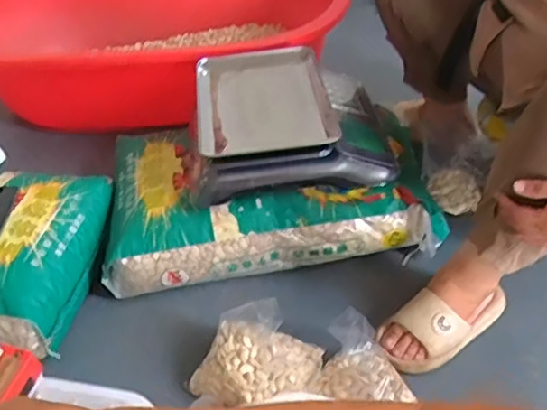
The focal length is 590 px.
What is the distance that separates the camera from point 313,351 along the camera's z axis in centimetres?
92.7

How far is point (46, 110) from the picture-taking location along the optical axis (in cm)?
141.8

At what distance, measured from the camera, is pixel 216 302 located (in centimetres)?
103.0

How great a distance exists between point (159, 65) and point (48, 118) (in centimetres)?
35.6

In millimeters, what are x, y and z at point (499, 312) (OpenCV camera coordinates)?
(386, 182, 998)

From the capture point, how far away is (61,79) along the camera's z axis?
135.1 cm

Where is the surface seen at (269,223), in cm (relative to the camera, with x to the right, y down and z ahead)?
(-0.7, 3.2, 102.2)

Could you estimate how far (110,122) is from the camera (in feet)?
4.629

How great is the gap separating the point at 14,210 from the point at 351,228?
587 mm

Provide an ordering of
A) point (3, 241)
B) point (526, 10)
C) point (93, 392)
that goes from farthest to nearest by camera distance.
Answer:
point (3, 241), point (526, 10), point (93, 392)

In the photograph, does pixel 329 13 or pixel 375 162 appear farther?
pixel 329 13

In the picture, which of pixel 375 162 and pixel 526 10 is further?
pixel 375 162

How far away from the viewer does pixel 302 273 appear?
1.053m

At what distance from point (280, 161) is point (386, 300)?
0.320 metres

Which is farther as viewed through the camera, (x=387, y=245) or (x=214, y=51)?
(x=214, y=51)

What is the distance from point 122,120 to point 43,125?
0.219 m

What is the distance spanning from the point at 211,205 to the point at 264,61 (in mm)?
320

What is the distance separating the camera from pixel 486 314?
0.994 metres

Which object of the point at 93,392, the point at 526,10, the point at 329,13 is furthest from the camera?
the point at 329,13

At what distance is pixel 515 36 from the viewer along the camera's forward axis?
909 millimetres

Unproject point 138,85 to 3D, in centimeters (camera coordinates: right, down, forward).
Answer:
(-30.3, -26.9, 131.4)

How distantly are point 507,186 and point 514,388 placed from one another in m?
0.353

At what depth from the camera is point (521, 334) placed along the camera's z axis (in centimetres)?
93.8
